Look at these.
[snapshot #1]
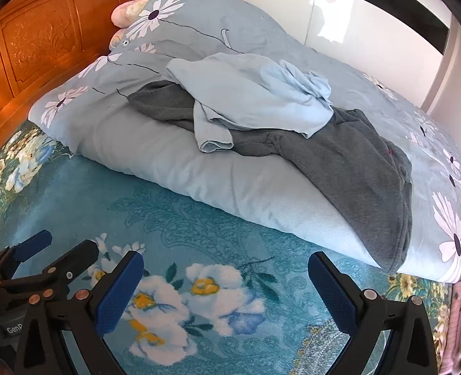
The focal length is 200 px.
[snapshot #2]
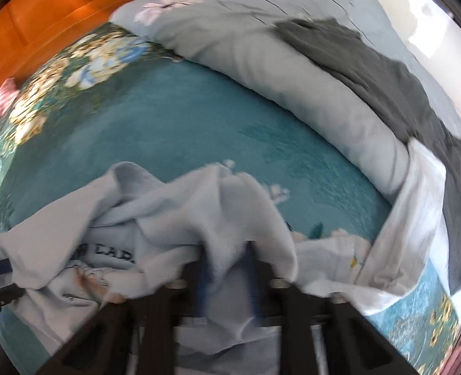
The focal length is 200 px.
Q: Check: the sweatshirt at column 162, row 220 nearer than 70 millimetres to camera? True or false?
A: False
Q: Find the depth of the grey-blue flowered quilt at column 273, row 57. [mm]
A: About 187 millimetres
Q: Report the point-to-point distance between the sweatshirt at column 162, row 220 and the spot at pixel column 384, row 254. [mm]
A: About 205 millimetres
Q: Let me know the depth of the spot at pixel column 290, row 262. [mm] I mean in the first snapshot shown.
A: About 211 millimetres
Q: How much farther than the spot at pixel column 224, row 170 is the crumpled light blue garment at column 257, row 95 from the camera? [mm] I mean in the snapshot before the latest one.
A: About 54 millimetres
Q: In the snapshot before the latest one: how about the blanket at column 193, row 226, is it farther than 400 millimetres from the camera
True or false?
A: False
